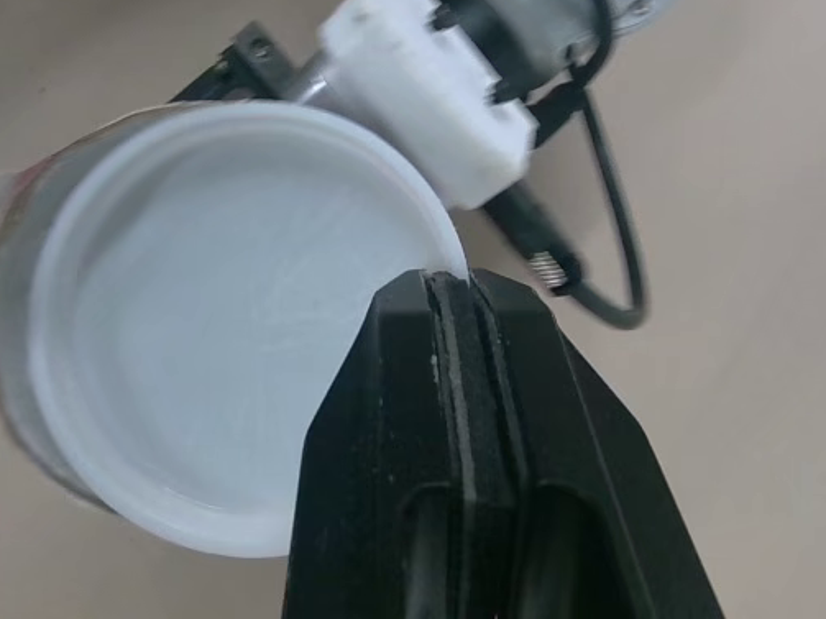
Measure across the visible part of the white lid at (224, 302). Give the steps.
Actual span ≈ 6.7 cm
Edges: (100, 496), (342, 119)
Span in the image = sqrt((342 - 100)^2 + (496 - 119)^2) = 448 px
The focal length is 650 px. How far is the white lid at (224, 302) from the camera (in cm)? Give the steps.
Depth = focal length * actual span / span in the image = 650 * 6.7 / 448 = 9.7 cm
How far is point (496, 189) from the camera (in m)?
0.136
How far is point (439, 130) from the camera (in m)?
0.131
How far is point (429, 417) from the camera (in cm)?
6.2
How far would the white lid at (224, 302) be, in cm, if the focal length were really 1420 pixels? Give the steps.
Depth = focal length * actual span / span in the image = 1420 * 6.7 / 448 = 21.2 cm
